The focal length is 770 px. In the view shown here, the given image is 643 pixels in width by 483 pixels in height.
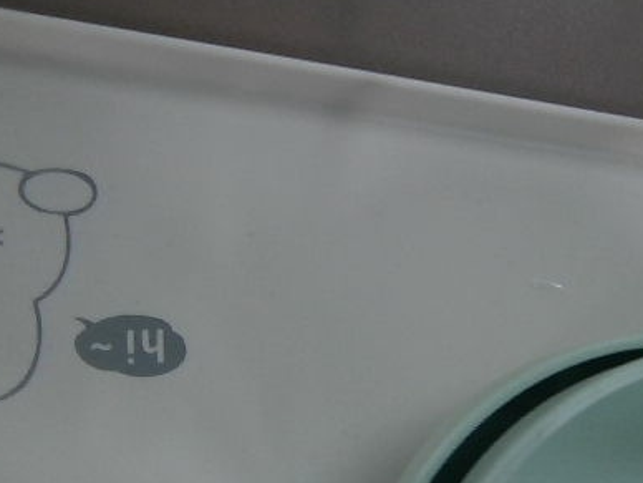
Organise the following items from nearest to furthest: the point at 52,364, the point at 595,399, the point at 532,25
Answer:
1. the point at 595,399
2. the point at 52,364
3. the point at 532,25

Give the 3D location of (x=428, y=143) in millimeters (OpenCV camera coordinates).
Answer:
(30, -28, 218)

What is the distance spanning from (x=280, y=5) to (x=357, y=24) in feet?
0.07

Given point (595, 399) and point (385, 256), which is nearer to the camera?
point (595, 399)

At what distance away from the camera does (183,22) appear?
0.700 ft

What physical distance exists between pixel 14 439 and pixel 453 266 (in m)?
0.13

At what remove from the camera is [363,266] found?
0.703 ft

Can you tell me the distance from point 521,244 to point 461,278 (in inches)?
0.79

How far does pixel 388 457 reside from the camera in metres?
0.21

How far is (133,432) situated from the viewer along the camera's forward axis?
206mm

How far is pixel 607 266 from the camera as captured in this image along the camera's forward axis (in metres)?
0.22

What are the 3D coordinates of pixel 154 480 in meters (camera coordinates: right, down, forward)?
(-0.044, 0.064, 0.206)

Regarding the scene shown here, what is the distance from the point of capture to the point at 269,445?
0.21 m

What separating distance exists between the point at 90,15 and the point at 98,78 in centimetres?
1.8

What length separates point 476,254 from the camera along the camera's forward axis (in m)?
0.22

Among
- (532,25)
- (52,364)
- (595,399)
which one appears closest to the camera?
(595,399)

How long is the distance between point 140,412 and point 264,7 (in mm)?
115

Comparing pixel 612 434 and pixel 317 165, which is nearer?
pixel 612 434

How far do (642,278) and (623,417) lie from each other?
0.06 metres

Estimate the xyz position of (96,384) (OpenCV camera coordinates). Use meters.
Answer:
(-0.059, 0.038, 0.205)

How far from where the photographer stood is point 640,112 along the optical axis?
0.23m

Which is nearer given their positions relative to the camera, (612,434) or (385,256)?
(612,434)

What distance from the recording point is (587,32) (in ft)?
0.74
